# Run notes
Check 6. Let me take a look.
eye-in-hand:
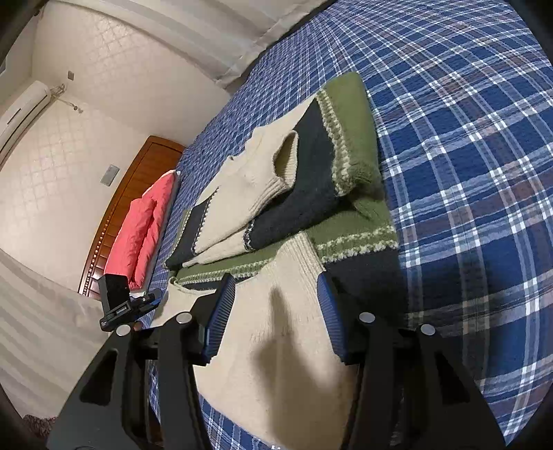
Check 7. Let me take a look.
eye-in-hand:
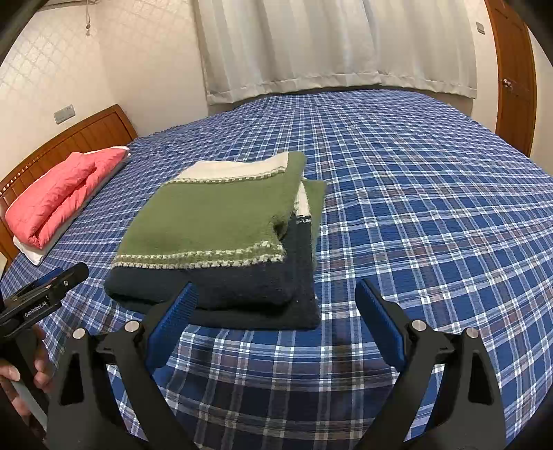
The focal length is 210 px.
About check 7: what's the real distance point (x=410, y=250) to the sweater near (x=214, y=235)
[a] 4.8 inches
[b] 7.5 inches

[b]

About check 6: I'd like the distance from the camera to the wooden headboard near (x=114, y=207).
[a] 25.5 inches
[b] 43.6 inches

[b]

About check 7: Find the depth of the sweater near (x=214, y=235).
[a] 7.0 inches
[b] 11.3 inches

[a]

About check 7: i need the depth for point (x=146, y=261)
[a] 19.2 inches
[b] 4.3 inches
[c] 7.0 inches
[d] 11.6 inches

[c]

